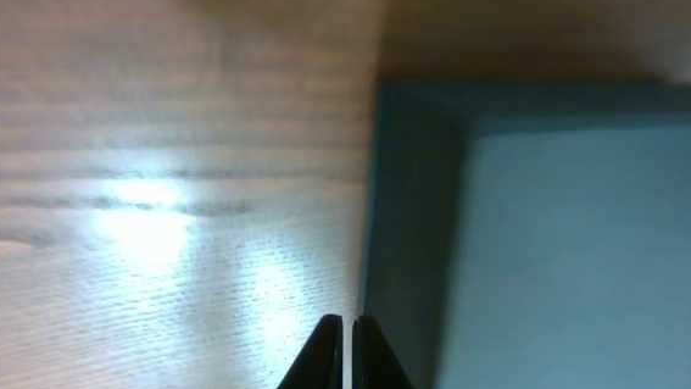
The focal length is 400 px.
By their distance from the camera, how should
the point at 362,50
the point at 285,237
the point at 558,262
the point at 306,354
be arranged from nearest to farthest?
the point at 306,354 → the point at 558,262 → the point at 362,50 → the point at 285,237

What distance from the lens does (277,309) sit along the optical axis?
9.00 inches

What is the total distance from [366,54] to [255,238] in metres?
0.107

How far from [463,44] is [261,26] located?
9.9cm

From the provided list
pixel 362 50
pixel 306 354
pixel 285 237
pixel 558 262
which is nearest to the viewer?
pixel 306 354

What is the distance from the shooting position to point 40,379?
0.202 metres

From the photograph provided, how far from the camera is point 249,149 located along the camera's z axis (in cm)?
18.5

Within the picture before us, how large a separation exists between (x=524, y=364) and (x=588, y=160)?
8.6cm

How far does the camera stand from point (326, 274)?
0.229m

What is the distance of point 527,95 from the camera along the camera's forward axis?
18.0 centimetres

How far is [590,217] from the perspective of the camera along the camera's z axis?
154 mm

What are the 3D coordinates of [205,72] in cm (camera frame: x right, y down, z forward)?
(-5.9, -5.1, 16.6)

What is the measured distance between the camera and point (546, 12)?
20.2cm

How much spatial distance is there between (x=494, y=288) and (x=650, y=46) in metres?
0.193

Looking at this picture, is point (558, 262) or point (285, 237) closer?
point (558, 262)

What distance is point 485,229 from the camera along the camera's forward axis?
0.140m

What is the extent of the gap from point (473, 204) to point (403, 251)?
0.055 meters

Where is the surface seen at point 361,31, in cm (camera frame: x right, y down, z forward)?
(0.7, -7.4, 17.8)

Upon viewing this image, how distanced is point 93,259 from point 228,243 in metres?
0.062

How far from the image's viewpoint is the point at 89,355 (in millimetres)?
205

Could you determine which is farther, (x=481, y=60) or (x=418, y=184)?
(x=481, y=60)

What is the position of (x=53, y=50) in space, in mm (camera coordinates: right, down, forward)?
(-110, -54, 147)

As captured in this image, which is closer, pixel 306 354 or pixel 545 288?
pixel 306 354
